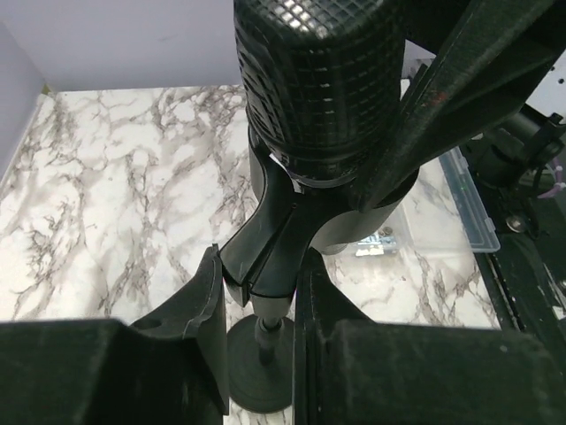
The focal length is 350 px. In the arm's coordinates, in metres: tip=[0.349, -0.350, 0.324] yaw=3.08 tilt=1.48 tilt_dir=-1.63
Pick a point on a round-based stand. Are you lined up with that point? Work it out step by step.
Round-based stand: pixel (260, 384)
Going straight down, the gripper lands at: (270, 260)
Gap right in the image ≈ -0.032 m
Gap up in the image ≈ -0.006 m
Image right, in the arm's axes = (cos(yaw), sin(yaw)) = (cos(3.08), sin(3.08)) = (-0.998, 0.062)
Image up, in the arm's axes = (-sin(yaw), cos(yaw)) = (-0.062, -0.998)
Move = gap right * image right + gap up * image up = -0.032 * (-0.998, 0.062) + (-0.006) * (-0.062, -0.998) = (0.032, 0.004) m
New position = tip + move = (0.349, -0.350) + (0.032, 0.004) = (0.381, -0.346) m
Distance to move = sqrt(0.032^2 + 0.004^2) = 0.032 m
Lined up (within 0.02 m)? 0.032 >= 0.02, so no
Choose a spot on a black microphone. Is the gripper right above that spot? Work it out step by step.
Black microphone: pixel (321, 61)
Going straight down, the gripper lands at: (270, 260)
Gap right in the image ≈ 0.017 m
Gap up in the image ≈ -0.001 m
Image right, in the arm's axes = (cos(yaw), sin(yaw)) = (cos(3.08), sin(3.08)) = (-0.998, 0.062)
Image up, in the arm's axes = (-sin(yaw), cos(yaw)) = (-0.062, -0.998)
Move = gap right * image right + gap up * image up = 0.017 * (-0.998, 0.062) + (-0.001) * (-0.062, -0.998) = (-0.017, 0.002) m
New position = tip + move = (0.349, -0.350) + (-0.017, 0.002) = (0.332, -0.348) m
Distance to move = sqrt((-0.017)^2 + 0.002^2) = 0.017 m
Lined up (within 0.02 m)? 0.017 < 0.02, so yes
